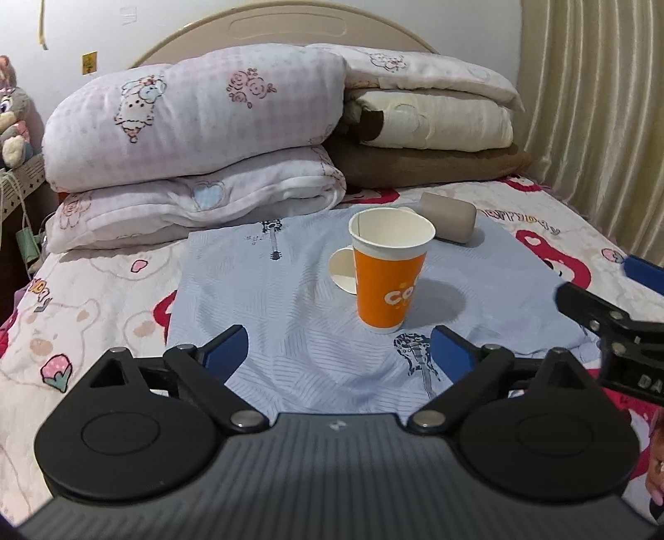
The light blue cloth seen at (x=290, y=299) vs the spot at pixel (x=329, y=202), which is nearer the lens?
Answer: light blue cloth seen at (x=290, y=299)
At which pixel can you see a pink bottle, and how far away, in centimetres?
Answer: Not in frame.
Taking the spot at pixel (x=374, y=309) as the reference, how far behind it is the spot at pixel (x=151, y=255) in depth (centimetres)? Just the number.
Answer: 17.7
